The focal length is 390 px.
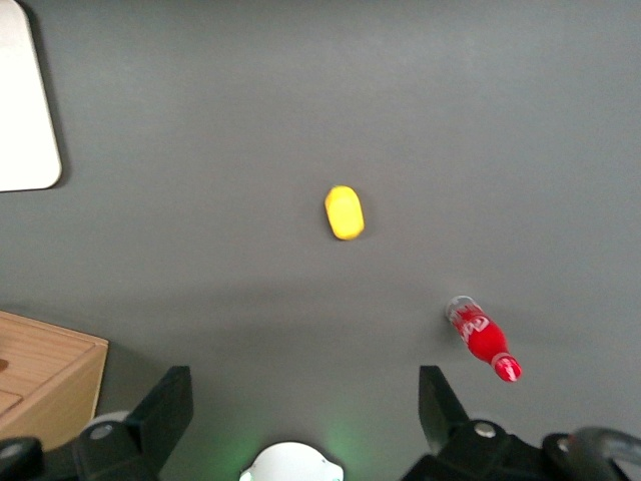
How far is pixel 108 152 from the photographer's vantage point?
0.58 meters

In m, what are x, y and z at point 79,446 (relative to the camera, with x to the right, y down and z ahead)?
(-0.059, 0.050, 0.092)

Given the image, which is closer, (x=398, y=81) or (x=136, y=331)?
(x=398, y=81)

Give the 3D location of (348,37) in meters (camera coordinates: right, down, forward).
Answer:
(0.032, -0.288, 0.543)

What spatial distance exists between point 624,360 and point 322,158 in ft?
2.02

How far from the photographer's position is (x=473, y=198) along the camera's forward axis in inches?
23.35

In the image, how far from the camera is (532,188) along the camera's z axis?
589 millimetres

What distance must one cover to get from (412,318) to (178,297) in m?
0.39

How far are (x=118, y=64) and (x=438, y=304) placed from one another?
60.8cm

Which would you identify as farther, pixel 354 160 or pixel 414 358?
pixel 414 358

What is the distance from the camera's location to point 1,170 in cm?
58.7

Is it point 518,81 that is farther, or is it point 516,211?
point 516,211

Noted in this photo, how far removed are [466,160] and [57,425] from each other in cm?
71.1

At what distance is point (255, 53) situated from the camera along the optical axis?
1.800 feet

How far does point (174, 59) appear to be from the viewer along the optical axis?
1.807 feet

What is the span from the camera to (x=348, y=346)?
650 mm

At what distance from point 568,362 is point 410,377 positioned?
0.889 feet

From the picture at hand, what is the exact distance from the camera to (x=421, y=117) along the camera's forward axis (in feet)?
1.86

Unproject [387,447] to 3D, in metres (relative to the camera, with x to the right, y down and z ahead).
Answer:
(0.111, 0.374, 0.693)

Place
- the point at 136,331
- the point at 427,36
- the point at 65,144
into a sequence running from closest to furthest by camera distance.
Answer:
the point at 427,36 → the point at 65,144 → the point at 136,331

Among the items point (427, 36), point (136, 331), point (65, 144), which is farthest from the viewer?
point (136, 331)

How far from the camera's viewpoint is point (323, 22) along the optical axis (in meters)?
0.54

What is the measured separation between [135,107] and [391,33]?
38.6 cm
